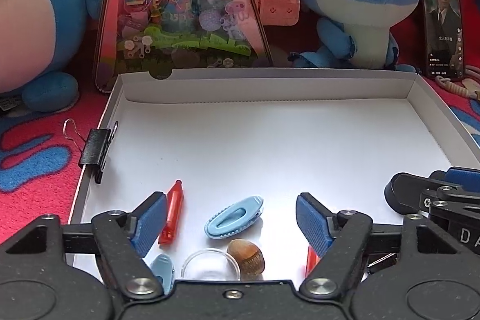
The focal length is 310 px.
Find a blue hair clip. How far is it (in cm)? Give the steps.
Position in the image: (234, 222)
Endpoints: (206, 235), (263, 203)
Size in pixels = √((263 − 206)² + (235 − 203)²) = 65 px
True size ≈ 3.8 cm
Distance = focal length × true size / size in pixels = 310 × 3.8 / 65 = 18.1 cm
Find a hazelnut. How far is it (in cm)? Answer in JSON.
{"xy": [246, 256], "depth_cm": 15.3}
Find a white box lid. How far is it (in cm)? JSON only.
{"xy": [440, 128], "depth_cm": 24.6}
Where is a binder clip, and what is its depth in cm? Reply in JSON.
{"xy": [97, 148], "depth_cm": 18.3}
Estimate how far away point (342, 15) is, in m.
0.27
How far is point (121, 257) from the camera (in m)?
0.07
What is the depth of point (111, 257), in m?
0.07
